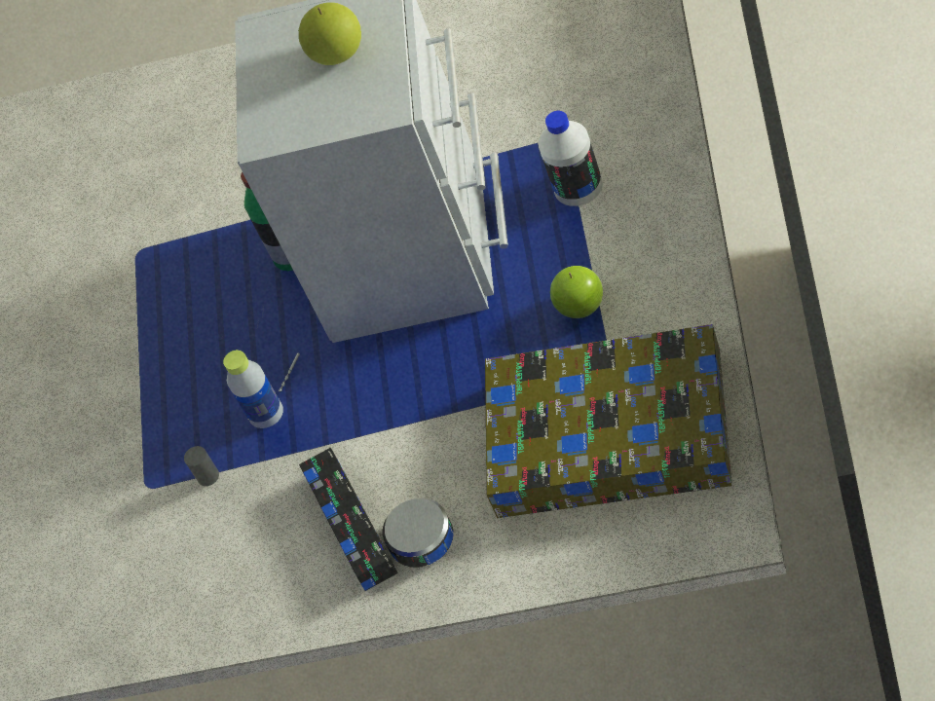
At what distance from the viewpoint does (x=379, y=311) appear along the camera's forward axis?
9.483ft

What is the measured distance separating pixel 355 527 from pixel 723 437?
1.550 ft

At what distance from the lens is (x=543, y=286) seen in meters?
2.903

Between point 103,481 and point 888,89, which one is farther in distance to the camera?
point 888,89

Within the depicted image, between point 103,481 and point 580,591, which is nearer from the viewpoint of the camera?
point 580,591

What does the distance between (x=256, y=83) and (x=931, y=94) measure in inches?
66.22

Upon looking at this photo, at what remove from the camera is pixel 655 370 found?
8.890 ft

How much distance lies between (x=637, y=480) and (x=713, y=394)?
144 millimetres

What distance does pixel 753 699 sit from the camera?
3365 millimetres

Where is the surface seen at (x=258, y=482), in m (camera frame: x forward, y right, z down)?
(2.836, -0.273, 0.173)

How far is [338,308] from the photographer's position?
113.34 inches

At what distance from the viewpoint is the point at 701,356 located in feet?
8.872

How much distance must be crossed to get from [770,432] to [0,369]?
130.7 cm

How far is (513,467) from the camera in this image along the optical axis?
2679 mm

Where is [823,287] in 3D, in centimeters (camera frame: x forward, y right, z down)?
(377.9, 62.1, -11.0)

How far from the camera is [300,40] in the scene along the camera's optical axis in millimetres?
2664

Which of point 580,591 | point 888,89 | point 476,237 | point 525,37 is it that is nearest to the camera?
point 580,591

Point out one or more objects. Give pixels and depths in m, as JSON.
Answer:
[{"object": "cylinder", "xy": [201, 465], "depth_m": 2.816}, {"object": "bottle", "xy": [570, 161], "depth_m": 2.895}]
